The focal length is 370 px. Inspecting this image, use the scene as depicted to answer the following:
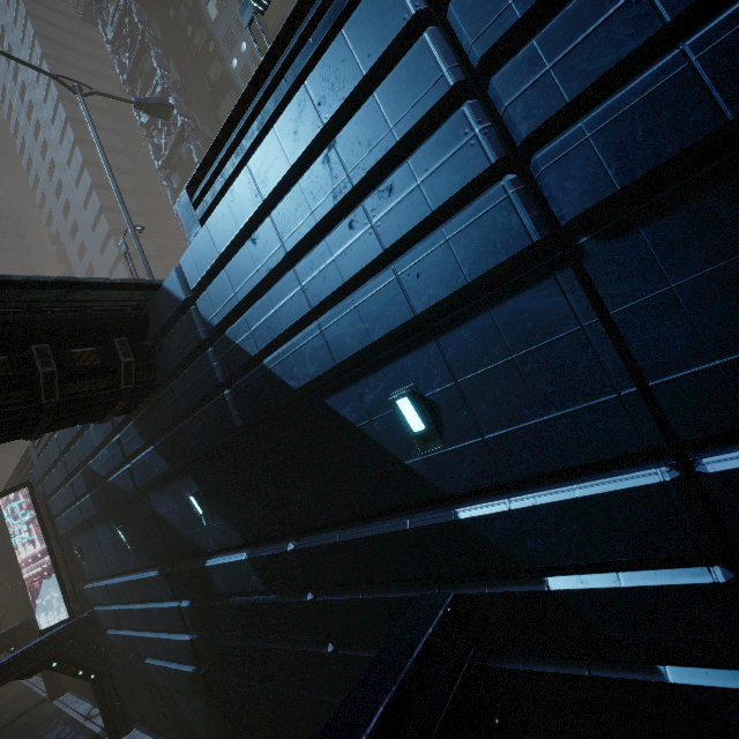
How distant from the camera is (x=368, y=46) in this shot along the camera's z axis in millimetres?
4316

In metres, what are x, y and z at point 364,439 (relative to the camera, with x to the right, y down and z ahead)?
(-0.08, 1.06, 5.61)

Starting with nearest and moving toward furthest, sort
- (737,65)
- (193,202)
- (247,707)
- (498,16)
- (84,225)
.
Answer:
(737,65) → (498,16) → (193,202) → (247,707) → (84,225)

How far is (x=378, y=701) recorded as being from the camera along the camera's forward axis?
3555mm

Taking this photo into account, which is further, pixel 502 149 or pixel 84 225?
pixel 84 225

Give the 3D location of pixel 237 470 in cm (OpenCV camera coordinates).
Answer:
(-278, 213, 778)

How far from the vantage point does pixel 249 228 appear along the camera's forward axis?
6.12 m

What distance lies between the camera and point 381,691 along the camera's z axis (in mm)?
3666

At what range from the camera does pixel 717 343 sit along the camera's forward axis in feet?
10.3

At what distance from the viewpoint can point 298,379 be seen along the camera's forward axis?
593cm

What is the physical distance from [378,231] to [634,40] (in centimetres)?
278

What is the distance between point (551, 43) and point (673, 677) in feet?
19.8

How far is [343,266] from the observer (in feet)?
16.5

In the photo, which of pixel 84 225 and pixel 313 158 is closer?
pixel 313 158

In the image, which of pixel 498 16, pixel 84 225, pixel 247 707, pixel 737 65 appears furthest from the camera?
pixel 84 225

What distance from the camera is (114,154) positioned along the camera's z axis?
44469mm

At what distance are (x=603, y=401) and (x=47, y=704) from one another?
33.6 metres

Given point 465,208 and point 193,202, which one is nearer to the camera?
point 465,208

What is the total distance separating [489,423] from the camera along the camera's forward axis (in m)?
4.43

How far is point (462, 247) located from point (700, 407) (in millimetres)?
2658

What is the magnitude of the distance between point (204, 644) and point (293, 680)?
11.9 feet

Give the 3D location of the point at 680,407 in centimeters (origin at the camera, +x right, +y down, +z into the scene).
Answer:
(283, 34, 336)

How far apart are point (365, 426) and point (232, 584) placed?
18.5 feet
